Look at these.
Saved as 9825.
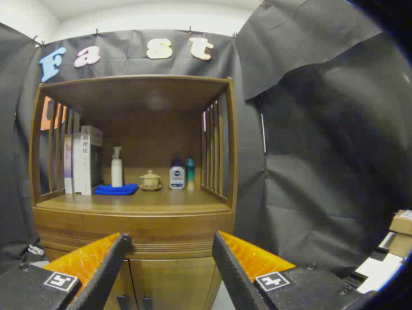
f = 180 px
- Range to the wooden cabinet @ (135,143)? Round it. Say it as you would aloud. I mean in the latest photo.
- seventy-two centimetres
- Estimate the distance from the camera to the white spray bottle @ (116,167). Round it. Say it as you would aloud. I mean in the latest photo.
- sixty-six centimetres
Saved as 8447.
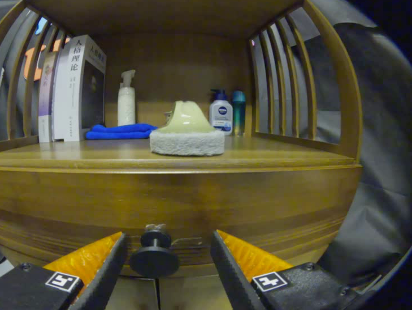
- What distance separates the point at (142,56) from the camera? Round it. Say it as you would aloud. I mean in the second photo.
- forty-two centimetres
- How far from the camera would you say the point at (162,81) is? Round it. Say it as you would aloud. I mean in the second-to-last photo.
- forty-five centimetres
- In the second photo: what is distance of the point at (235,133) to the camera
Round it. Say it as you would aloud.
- fifty centimetres
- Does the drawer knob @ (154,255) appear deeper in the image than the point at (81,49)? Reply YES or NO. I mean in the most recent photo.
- NO
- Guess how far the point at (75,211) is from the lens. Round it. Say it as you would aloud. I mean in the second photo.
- twelve centimetres
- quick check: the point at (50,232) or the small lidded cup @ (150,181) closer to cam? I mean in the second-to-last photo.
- the point at (50,232)
